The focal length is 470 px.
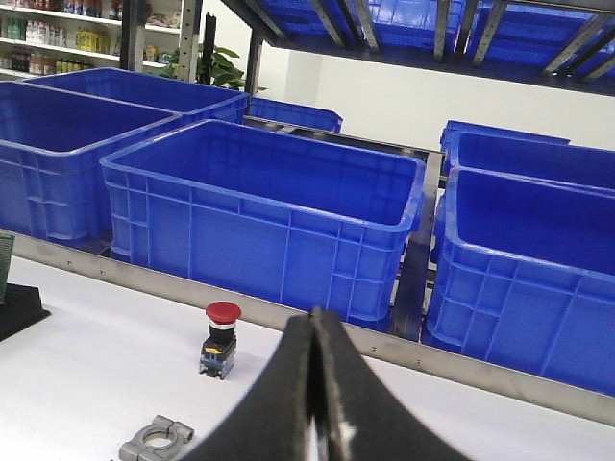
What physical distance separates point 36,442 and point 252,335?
0.877 ft

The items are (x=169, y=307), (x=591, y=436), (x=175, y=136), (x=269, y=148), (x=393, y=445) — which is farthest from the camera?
(x=269, y=148)

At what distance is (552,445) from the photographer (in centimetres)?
50.0

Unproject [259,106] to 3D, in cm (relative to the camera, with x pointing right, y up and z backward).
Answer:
(-21.1, 53.6, -223.7)

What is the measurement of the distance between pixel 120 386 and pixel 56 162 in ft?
1.121

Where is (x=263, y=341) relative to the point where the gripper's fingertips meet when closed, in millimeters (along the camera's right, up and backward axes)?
(-55, -124, -491)

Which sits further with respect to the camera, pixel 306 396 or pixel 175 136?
pixel 175 136

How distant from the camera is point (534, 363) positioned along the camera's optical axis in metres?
0.564

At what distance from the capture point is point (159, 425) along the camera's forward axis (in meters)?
0.429

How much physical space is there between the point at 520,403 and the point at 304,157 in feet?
1.705

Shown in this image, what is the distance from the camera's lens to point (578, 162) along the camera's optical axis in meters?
1.015

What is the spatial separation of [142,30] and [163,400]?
1.271m

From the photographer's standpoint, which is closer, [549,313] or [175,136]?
[549,313]

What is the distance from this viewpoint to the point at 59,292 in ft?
2.137

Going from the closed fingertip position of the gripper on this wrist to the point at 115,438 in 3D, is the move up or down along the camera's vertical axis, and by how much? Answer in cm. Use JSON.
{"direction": "down", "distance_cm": 16.2}

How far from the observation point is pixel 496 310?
0.552 metres

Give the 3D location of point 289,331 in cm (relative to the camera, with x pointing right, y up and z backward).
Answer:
(-0.3, -2.4, -10.1)

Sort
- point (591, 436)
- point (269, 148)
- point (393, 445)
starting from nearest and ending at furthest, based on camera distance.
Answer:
point (393, 445) → point (591, 436) → point (269, 148)

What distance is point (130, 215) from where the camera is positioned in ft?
2.162

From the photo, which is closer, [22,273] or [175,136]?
[22,273]

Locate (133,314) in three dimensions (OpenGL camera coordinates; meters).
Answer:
(-0.224, -0.124, -0.622)

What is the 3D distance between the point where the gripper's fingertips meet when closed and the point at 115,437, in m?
0.386

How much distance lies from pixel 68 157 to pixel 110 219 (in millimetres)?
135

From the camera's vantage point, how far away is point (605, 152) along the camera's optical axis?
0.999m

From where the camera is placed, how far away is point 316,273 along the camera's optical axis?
605 millimetres

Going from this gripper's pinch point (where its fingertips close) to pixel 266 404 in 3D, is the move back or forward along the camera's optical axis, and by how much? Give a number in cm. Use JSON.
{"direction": "back", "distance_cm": 4.1}

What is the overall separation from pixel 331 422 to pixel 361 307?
1.783 feet
